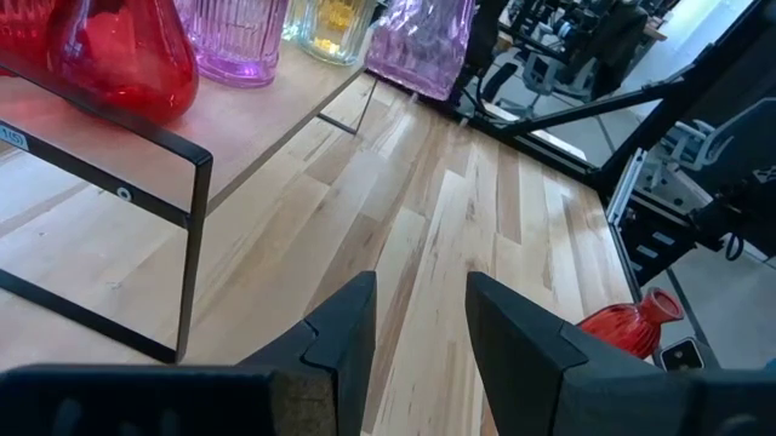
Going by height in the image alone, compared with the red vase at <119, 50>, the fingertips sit lower.
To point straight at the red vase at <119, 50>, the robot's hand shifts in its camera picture up.
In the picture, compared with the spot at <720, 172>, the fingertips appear lower.
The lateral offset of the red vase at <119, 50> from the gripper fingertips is 14.4 cm left.
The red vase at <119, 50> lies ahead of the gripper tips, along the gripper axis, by 11.2 cm.
